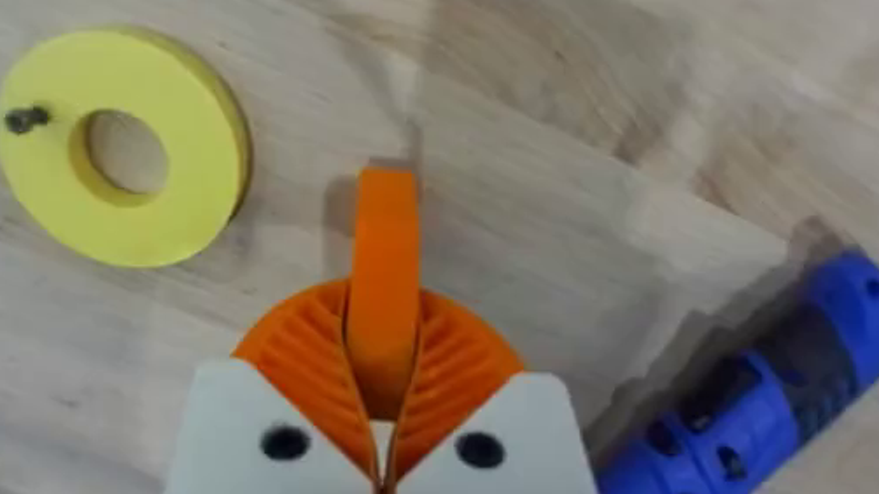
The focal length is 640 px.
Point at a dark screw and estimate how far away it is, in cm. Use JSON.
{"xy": [25, 119], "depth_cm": 21.4}
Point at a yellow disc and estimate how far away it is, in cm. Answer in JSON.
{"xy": [123, 144], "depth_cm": 24.4}
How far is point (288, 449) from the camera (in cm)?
14.6
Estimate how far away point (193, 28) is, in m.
0.224
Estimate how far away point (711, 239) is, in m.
0.254
